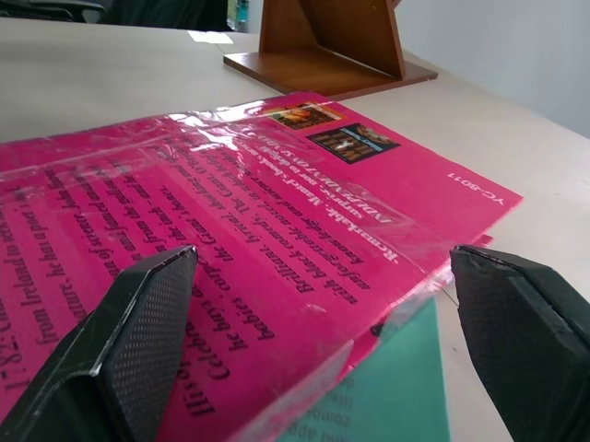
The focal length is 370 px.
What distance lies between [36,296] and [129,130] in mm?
118

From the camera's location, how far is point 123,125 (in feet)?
0.640

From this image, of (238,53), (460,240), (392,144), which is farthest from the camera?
(238,53)

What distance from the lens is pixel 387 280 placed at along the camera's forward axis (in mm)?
121

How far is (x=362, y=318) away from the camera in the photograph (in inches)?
4.26

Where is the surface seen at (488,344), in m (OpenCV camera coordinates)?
(0.043, 0.027, 0.078)

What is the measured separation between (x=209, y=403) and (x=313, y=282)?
1.92 inches

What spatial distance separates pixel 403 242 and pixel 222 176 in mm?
85

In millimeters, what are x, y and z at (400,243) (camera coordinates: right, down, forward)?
(44, 9, 147)

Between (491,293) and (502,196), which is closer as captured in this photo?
(491,293)

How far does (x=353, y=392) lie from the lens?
0.429 feet

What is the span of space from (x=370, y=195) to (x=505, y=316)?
0.347 ft

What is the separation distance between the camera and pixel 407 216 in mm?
159

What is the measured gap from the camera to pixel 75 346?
60 millimetres

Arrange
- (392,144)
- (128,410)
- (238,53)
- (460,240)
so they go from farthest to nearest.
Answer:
(238,53) → (392,144) → (460,240) → (128,410)

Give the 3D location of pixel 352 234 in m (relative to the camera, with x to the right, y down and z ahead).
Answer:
(0.025, 0.006, 0.146)

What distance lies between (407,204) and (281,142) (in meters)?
0.080

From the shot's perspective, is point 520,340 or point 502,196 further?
point 502,196

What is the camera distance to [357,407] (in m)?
0.127

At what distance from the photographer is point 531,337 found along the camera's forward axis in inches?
2.54

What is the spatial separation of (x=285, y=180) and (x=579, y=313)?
126 mm

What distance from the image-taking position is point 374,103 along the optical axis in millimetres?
432

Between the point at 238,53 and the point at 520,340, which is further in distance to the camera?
the point at 238,53
